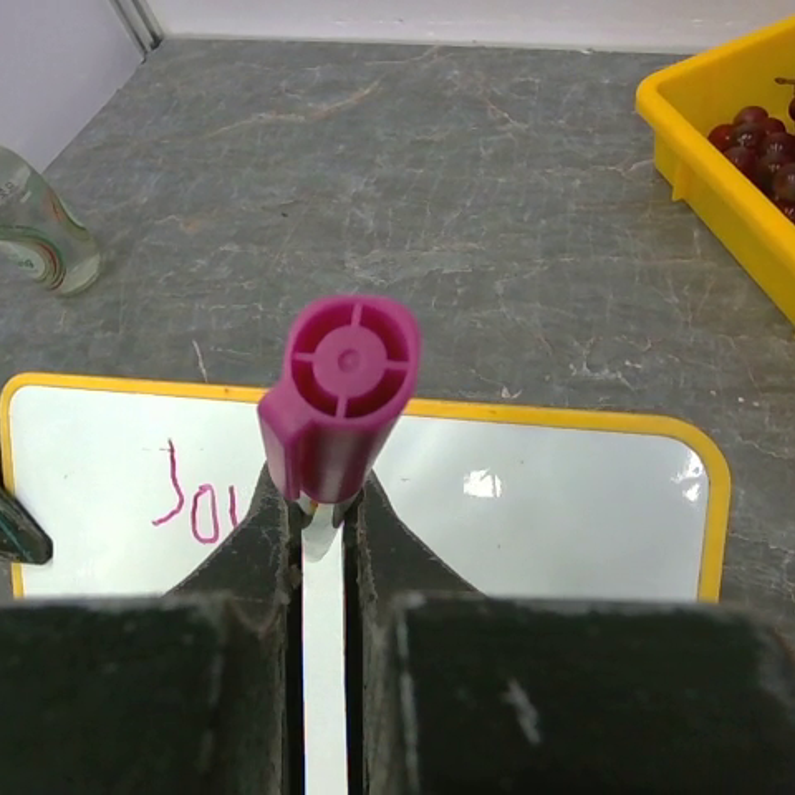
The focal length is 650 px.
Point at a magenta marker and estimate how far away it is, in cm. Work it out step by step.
Pixel: (335, 404)
Edge pixels: (282, 375), (395, 423)
Apparent size = sqrt((395 - 282)^2 + (423 - 375)^2) = 123 px
Real size ≈ 1.2 cm
Distance = focal length * real size / apparent size = 650 * 1.2 / 123 = 6.3 cm
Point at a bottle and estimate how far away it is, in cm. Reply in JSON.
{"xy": [9, 199], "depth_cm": 50.4}
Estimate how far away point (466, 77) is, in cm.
56.7
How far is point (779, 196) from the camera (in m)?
0.362
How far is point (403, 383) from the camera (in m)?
0.062
